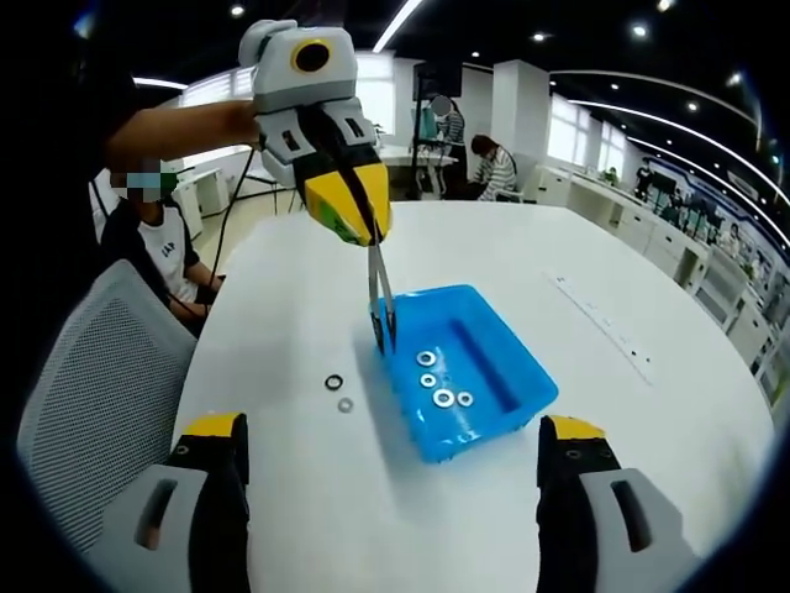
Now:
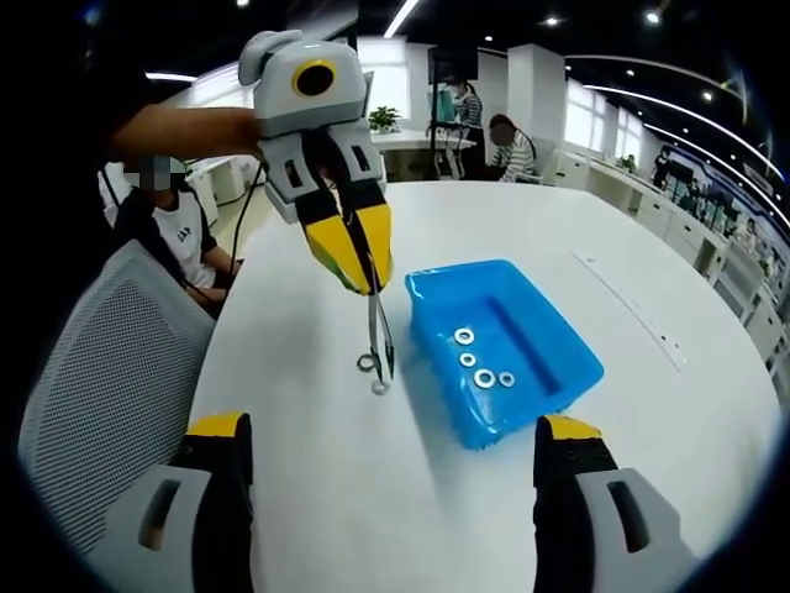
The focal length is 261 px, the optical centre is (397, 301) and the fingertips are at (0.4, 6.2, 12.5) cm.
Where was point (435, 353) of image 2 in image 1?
[397, 374]
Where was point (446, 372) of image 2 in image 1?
[407, 392]
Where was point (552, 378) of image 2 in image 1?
[510, 397]
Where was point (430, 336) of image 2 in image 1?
[393, 358]
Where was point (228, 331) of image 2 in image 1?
[210, 347]
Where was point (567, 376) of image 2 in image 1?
[524, 395]
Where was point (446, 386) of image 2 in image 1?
[406, 405]
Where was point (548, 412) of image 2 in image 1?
[507, 427]
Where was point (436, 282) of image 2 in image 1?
[402, 307]
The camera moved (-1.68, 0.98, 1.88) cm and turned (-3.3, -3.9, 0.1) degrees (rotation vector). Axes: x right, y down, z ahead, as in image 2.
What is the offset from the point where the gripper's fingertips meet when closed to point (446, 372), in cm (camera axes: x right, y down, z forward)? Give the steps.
Same point in image 1: (407, 392)
Lens distortion: too large to triangulate
Estimated depth ≈ 18.6 cm
Right of the camera ≈ 3.6 cm
Down from the camera ≈ 5.2 cm
From the fingertips = (right, down, depth) − fingertips = (3.6, 5.2, 18.6) − (0.4, 6.2, 12.5) = (3.2, -1.0, 6.1) cm
Between the fingers? no
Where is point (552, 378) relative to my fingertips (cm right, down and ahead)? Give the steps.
Same point in image 1: (510, 397)
Lens distortion: too large to triangulate
Estimated depth ≈ 20.6 cm
Right of the camera ≈ 14.5 cm
Down from the camera ≈ 7.2 cm
From the fingertips = (right, down, depth) − fingertips = (14.5, 7.2, 20.6) − (0.4, 6.2, 12.5) = (14.1, 1.0, 8.1) cm
Between the fingers? no
